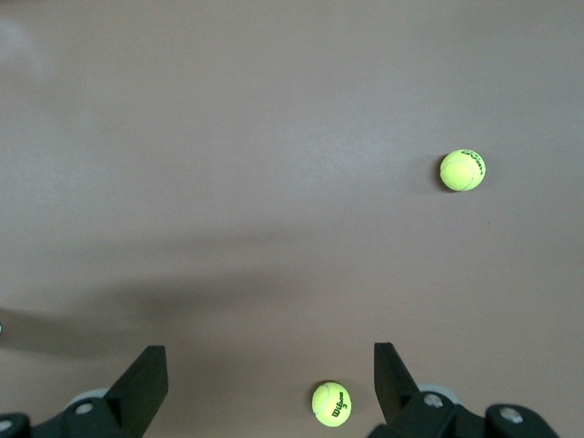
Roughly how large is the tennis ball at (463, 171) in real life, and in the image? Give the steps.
Physical span ≈ 6.3 cm
Edges: (463, 150), (463, 190)
Span in pixels = 190 − 150 = 40 px
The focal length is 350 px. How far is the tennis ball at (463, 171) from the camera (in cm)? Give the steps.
Depth = focal length × physical span / span in pixels = 350 × 6.3 / 40 = 55.1 cm
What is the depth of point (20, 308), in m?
0.63
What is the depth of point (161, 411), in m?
0.65
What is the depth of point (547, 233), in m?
0.61
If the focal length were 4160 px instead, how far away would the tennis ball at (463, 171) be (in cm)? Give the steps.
Depth = focal length × physical span / span in pixels = 4160 × 6.3 / 40 = 655.2 cm
